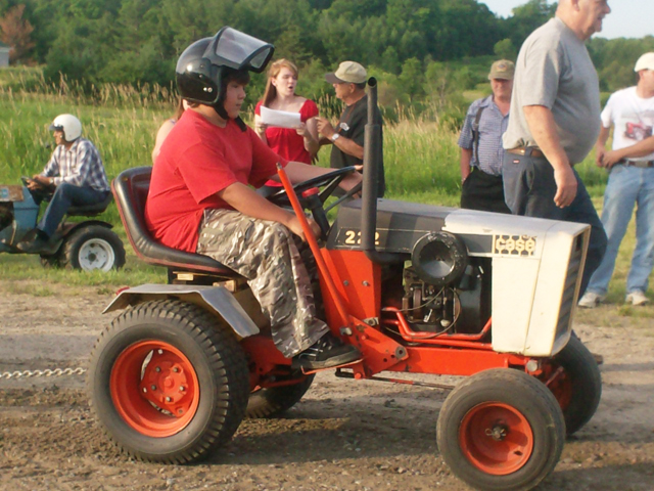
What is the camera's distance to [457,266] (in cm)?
352

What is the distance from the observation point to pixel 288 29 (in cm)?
6362

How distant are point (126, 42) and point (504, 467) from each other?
2374 inches

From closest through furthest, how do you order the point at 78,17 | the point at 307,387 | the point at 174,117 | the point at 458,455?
1. the point at 458,455
2. the point at 307,387
3. the point at 174,117
4. the point at 78,17

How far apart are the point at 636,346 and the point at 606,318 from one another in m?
0.69

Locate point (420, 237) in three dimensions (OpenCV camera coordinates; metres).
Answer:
(0.39, -0.03, 3.66)

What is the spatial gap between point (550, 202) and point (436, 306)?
1269mm

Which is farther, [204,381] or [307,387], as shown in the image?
[307,387]

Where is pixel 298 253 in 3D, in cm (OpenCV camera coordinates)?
(-12, 3, 379)

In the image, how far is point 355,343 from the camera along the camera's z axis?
3820 mm

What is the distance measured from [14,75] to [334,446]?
1646 inches

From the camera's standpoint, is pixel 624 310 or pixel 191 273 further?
pixel 624 310

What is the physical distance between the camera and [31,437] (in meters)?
4.09

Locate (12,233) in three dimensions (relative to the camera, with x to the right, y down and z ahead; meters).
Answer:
(-3.20, -0.12, 8.86)

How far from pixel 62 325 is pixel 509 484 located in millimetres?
3984

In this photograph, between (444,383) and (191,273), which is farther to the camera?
(444,383)

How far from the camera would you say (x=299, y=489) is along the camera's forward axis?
3.52m

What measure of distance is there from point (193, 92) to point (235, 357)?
1196mm

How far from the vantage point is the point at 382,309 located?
3852mm

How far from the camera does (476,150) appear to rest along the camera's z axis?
7320 mm

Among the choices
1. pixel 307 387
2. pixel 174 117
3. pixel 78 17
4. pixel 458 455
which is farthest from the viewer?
pixel 78 17

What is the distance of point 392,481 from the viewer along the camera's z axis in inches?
143

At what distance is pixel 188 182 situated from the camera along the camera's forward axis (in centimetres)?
381
